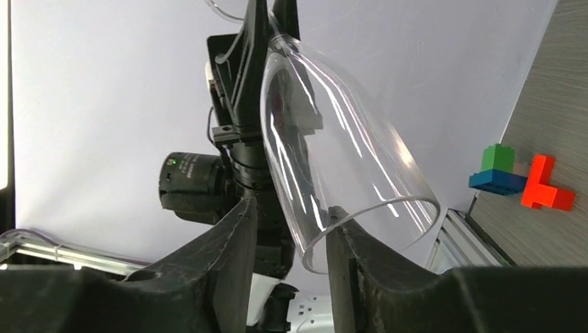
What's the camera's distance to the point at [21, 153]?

That's 76.6 cm.

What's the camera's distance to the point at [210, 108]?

That's 71.9 cm.

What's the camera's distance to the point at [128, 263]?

That's 82.2 cm.

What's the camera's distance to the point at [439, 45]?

That's 67.1 cm.

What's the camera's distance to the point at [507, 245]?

That's 56.2 cm.

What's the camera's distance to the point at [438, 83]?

That's 69.1 cm.

